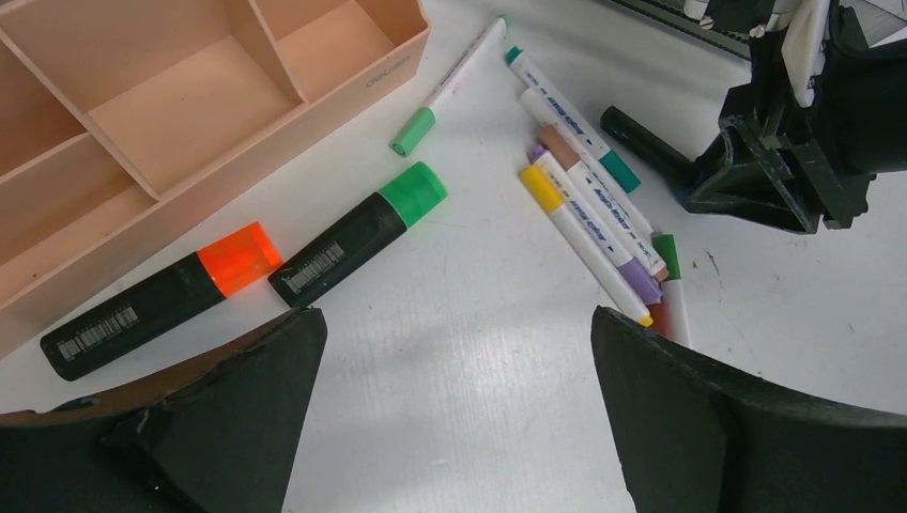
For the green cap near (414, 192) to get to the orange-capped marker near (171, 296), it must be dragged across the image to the left.
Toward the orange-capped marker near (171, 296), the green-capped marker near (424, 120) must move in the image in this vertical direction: down.
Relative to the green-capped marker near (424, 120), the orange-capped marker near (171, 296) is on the left in the image.
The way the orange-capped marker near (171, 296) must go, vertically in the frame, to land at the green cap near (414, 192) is up.
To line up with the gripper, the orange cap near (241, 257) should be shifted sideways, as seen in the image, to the right.
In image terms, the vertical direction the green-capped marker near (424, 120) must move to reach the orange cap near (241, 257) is down.
